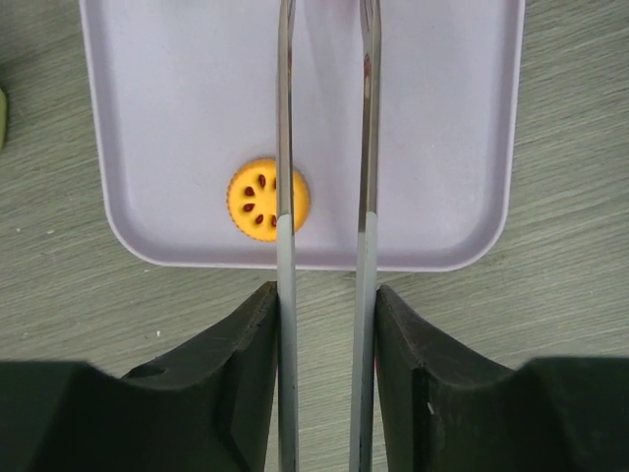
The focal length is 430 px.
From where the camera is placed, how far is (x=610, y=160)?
21.6 centimetres

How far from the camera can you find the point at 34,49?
246 millimetres

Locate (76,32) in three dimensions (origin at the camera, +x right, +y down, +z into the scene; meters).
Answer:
(-0.132, -0.113, 0.241)

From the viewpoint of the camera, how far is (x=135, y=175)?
0.818 ft

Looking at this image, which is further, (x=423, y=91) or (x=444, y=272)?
(x=444, y=272)

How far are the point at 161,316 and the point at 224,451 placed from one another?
0.216 meters

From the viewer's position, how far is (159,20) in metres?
0.231

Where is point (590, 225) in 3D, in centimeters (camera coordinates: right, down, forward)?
(15.1, -0.6, 22.4)

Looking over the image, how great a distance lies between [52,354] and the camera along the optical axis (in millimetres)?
288

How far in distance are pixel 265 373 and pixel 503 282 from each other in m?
0.175

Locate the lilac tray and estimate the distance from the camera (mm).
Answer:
[434, 118], 222 mm

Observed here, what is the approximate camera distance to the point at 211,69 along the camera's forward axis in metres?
0.232

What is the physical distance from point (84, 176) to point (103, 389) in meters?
0.252

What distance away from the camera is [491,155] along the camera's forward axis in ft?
0.726

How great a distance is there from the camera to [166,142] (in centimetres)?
24.4

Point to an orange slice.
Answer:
(267,200)

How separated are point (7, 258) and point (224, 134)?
167 mm

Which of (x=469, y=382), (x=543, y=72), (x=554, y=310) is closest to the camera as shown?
(x=469, y=382)

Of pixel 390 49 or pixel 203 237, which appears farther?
pixel 203 237
